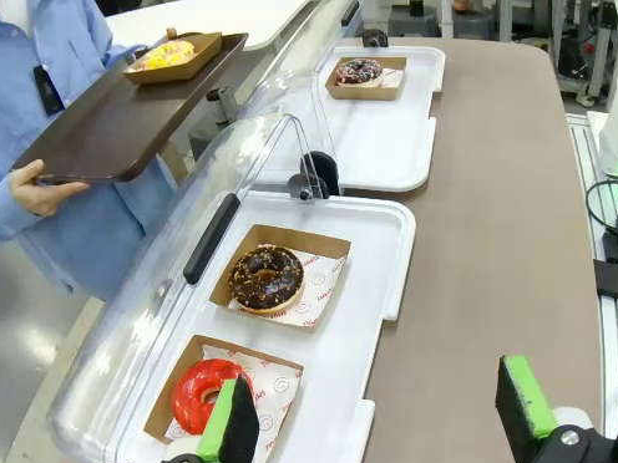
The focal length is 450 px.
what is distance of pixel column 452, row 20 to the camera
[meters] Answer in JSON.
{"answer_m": 2.308}

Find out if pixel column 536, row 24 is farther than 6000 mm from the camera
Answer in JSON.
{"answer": false}

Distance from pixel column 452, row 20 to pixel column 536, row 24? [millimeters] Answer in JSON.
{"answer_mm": 740}

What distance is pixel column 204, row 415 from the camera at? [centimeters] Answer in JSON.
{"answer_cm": 43.0}

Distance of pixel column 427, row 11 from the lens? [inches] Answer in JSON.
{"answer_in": 93.0}

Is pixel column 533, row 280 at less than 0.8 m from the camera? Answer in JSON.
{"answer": true}

